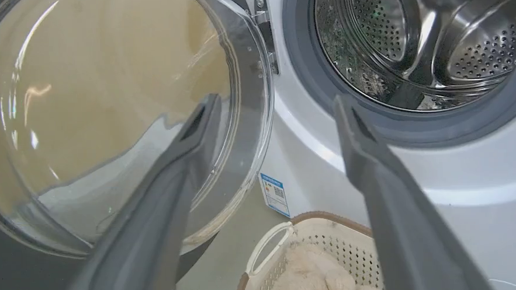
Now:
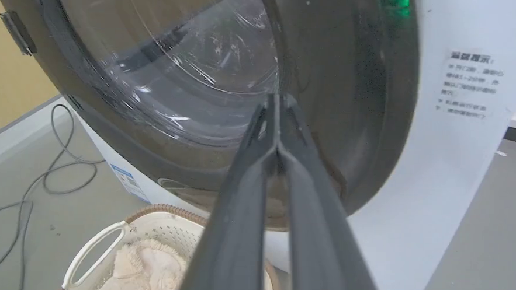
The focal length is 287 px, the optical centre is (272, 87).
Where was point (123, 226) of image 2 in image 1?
[288, 226]
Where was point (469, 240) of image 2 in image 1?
out of view
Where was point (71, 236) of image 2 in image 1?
[216, 238]
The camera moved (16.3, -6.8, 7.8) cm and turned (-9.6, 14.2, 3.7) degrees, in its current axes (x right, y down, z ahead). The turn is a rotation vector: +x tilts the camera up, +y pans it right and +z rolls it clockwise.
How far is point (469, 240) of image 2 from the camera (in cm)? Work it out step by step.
In image 1: out of view, so can't triangulate
Depth ~ 54.4 cm
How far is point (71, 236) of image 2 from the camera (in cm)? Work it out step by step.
In image 1: (216, 238)
Lens distortion: too large to triangulate
Depth ~ 64.5 cm
